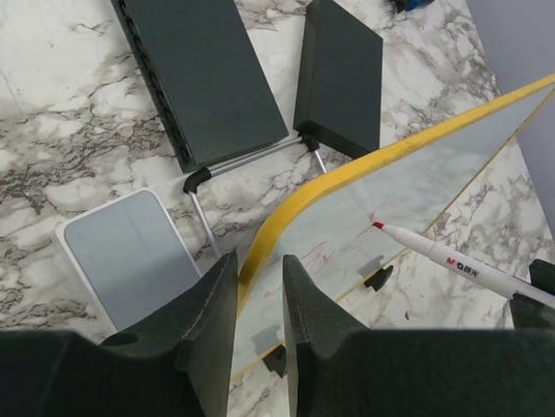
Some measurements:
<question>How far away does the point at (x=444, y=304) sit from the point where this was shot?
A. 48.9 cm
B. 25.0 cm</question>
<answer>A</answer>
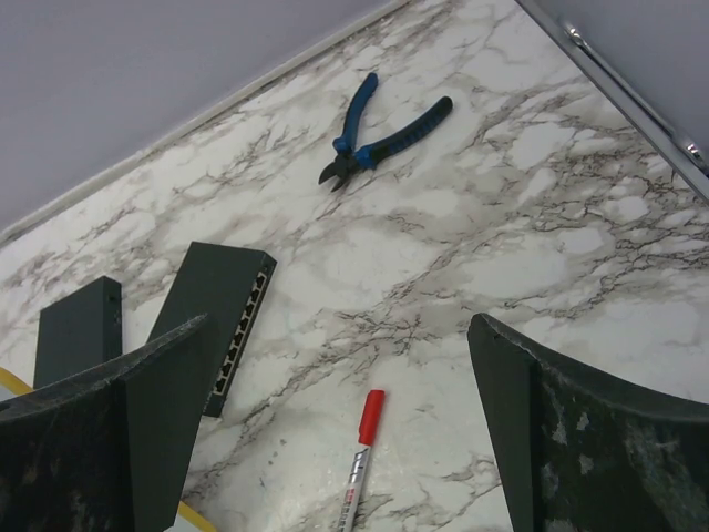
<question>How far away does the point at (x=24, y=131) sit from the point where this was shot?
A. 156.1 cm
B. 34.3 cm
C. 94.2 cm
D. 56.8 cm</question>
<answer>D</answer>
